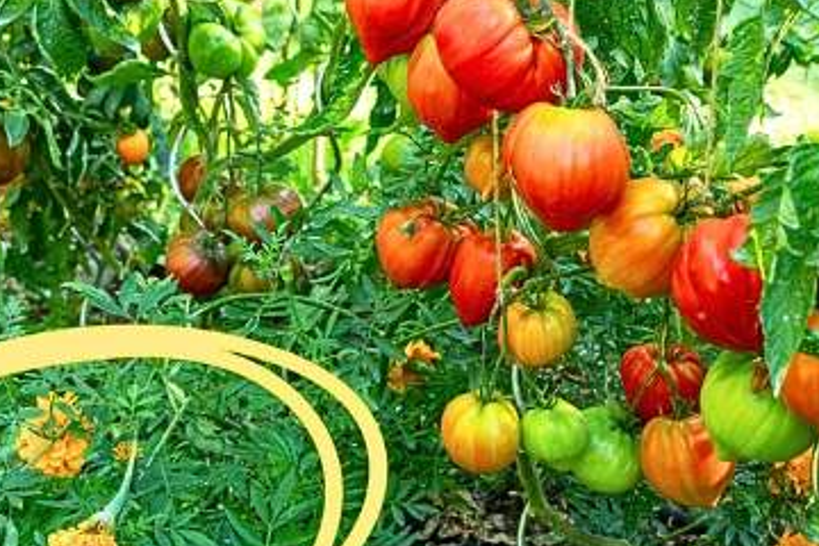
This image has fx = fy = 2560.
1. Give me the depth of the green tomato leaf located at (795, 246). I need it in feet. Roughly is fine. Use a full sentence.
The camera is separated from the green tomato leaf located at (795, 246) by 4 feet.
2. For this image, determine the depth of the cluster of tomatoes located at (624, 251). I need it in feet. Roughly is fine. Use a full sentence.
Along the camera's viewing axis, the cluster of tomatoes located at (624, 251) is 5 feet out.
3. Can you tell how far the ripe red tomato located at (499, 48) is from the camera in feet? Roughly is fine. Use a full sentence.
The image puts the ripe red tomato located at (499, 48) at a depth of 5 feet.
